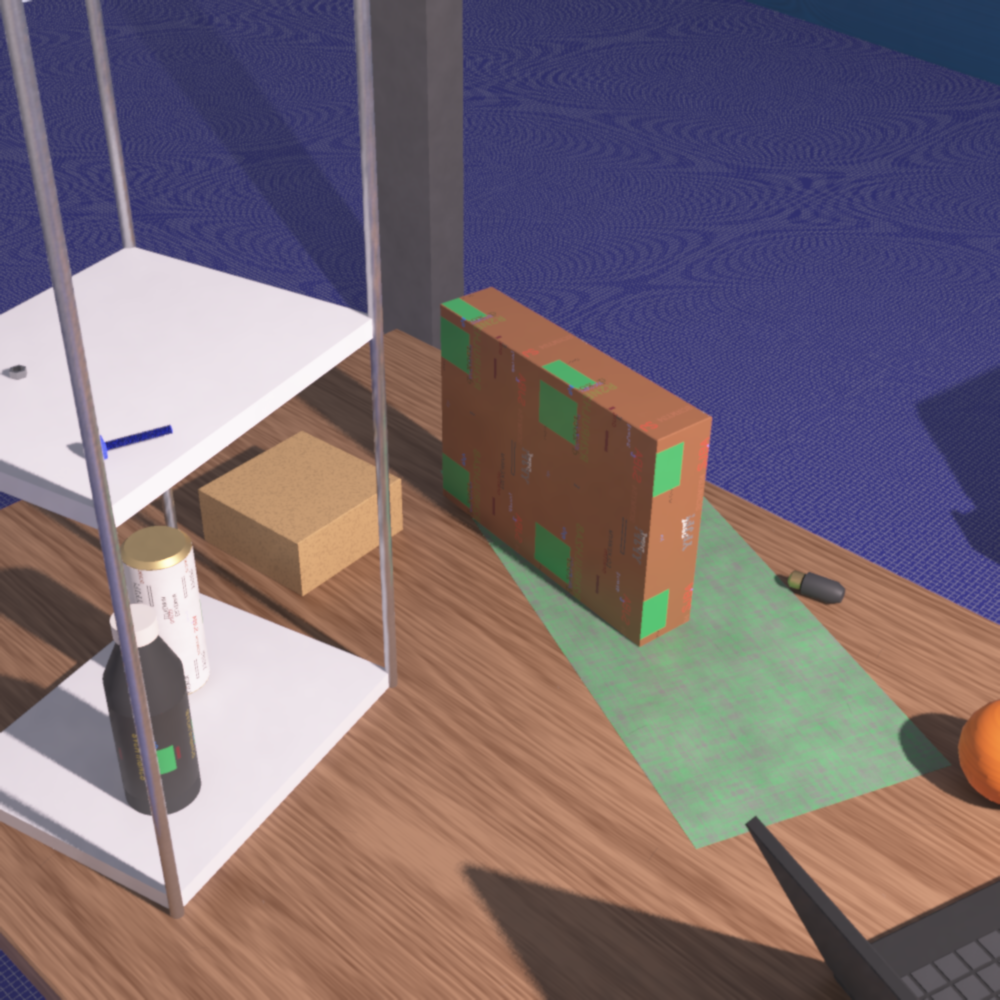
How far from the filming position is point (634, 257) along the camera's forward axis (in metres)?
3.543

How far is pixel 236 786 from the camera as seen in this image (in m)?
1.036

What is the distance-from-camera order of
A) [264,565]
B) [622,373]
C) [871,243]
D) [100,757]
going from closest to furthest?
[100,757], [622,373], [264,565], [871,243]

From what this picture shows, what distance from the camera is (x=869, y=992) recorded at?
0.794 m

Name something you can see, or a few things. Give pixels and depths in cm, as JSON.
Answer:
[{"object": "bolt", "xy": [134, 438], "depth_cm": 81.5}, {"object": "plug", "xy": [817, 587], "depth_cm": 123.1}]

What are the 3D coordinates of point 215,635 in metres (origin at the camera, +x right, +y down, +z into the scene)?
(-0.235, 0.112, 1.174)

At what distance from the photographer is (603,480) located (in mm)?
1145

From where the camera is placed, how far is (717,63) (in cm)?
479.1

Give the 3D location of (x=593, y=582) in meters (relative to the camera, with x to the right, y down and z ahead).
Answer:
(0.080, 0.070, 1.209)

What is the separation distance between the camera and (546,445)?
3.916 feet

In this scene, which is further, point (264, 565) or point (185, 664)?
point (264, 565)

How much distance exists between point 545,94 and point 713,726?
371.0cm

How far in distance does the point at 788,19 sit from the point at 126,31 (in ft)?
7.831

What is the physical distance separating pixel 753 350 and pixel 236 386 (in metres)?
2.404

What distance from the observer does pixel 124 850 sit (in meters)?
0.986

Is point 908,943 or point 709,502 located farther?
point 709,502

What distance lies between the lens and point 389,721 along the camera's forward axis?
111.4 centimetres

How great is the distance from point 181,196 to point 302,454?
270.7 cm
